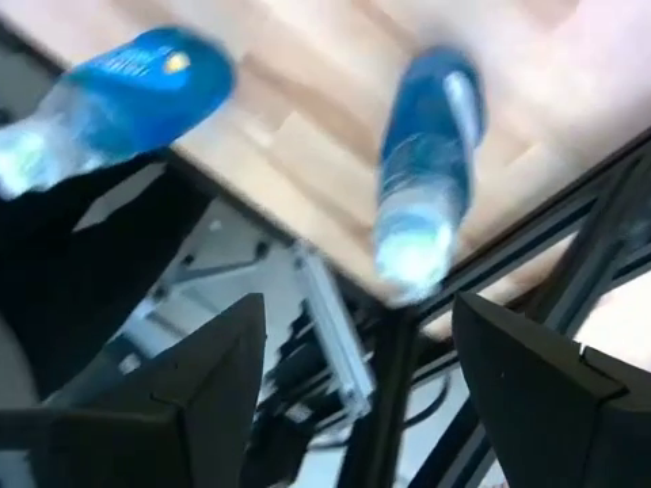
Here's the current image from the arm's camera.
[INFO] the surface at <571, 416>-the bottles at pixel <418, 204> closer to camera: the surface at <571, 416>
[INFO] the surface at <568, 166> observed depth: 27.4 centimeters
[INFO] estimated depth of the surface at <358, 395>: 33.3 centimeters
[INFO] viewer distance to the surface at <233, 174>: 36.0 centimeters
[INFO] deeper object, the surface at <278, 236> vs the surface at <294, 350>: the surface at <294, 350>
[INFO] estimated depth of the surface at <551, 140>: 26.8 centimeters
[INFO] estimated 3D distance, the bottles at pixel <418, 204> to the surface at <358, 395>: 22.1 centimeters
